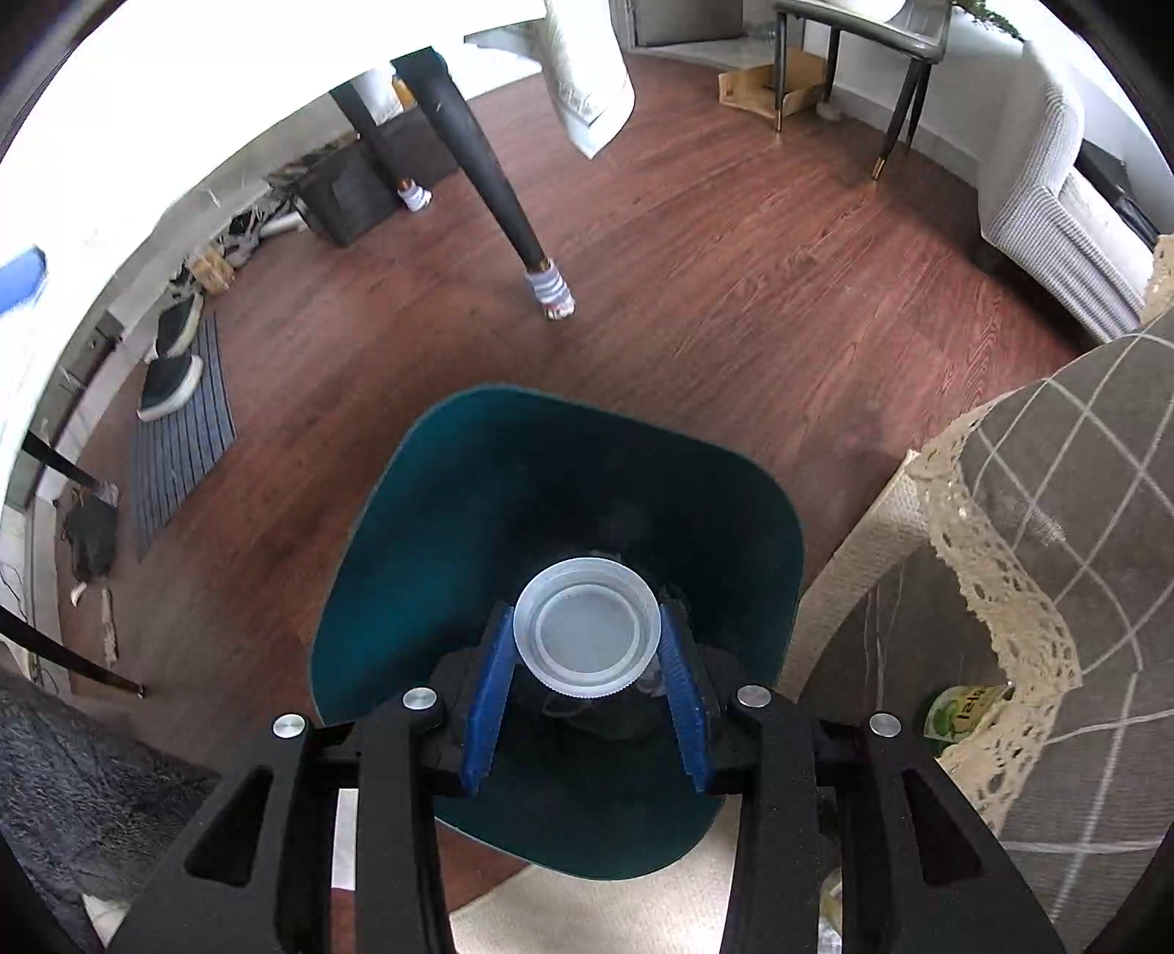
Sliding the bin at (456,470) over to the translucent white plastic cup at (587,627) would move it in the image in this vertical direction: down.
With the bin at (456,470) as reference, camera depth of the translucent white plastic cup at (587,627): closer.
